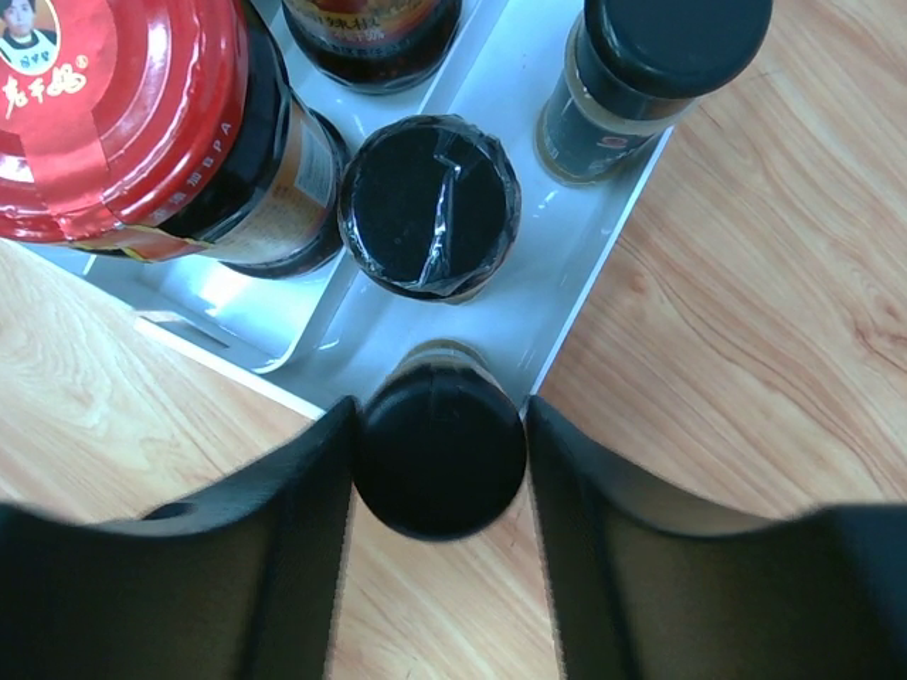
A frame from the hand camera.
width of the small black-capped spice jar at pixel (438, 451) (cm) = 3.8
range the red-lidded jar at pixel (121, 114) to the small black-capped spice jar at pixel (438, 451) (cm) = 8.6
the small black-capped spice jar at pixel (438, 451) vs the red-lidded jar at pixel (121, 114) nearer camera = red-lidded jar
